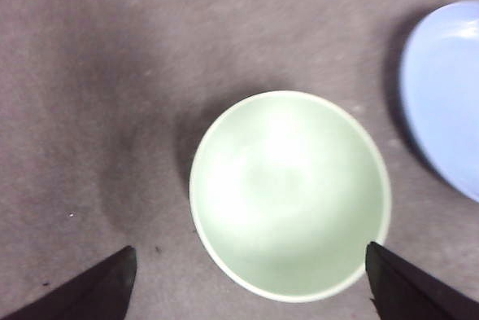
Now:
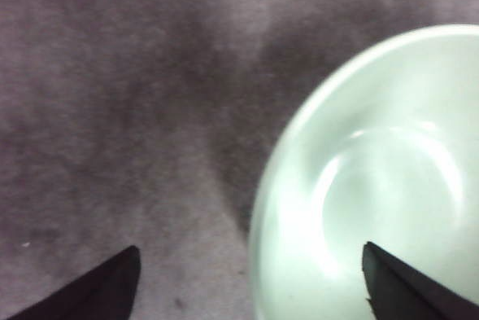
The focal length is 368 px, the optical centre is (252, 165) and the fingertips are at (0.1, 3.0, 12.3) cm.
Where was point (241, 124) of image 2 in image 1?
[191, 147]
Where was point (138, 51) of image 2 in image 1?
[136, 112]
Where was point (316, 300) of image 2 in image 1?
[234, 237]
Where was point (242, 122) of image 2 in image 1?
[192, 147]
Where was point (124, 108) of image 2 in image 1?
[128, 141]
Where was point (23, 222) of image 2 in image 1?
[70, 203]
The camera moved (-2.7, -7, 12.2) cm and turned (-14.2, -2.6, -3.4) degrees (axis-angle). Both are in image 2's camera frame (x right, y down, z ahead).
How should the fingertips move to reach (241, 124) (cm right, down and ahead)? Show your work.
Same point in image 1: (191, 147)
Lens distortion: small
Corrected for the turn = (191, 147) rotated by (14.2, 2.6, 3.4) degrees = (210, 50)
Shift in y = 50 − 124 = -74 px
Pixels from centre = 50 − 165 = -115 px
Depth = (focal length × move down − pixels from centre × move ahead) / shift = (368 × (-7) − (-115) × 12.2) / (-74) = (-2576 − (-1403)) / (-74) = -1173 / (-74) = 15.9 cm
Right of the camera = (x − centre x) × depth / focal length = (241 − 252) × 15.9 / 368 = -0.5 cm
Down from the camera = (y − centre y) × depth / focal length = (124 − 165) × 15.9 / 368 = -1.8 cm
Offset = (right, down, depth) − fingertips = (-0.5, -1.8, 15.9) − (0.1, 3.0, 12.3) = (-0.6, -4.8, 3.6) cm
Between the fingers? no
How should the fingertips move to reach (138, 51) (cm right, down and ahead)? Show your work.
Same point in image 1: (136, 112)
Lens distortion: small
Corrected for the turn = (136, 112) rotated by (14.2, 2.6, 3.4) degrees = (153, 8)
Shift in y = 8 − 51 = -43 px
Pixels from centre = 8 − 165 = -157 px
Depth = (focal length × move down − pixels from centre × move ahead) / shift = (368 × (-7) − (-157) × 12.2) / (-43) = (-2576 − (-1915.4)) / (-43) = -660.6 / (-43) = 15.4 cm
Right of the camera = (x − centre x) × depth / focal length = (138 − 252) × 15.4 / 368 = -4.8 cm
Down from the camera = (y − centre y) × depth / focal length = (51 − 165) × 15.4 / 368 = -4.8 cm
Offset = (right, down, depth) − fingertips = (-4.8, -4.8, 15.4) − (0.1, 3.0, 12.3) = (-4.9, -7.8, 3.1) cm
Between the fingers? no
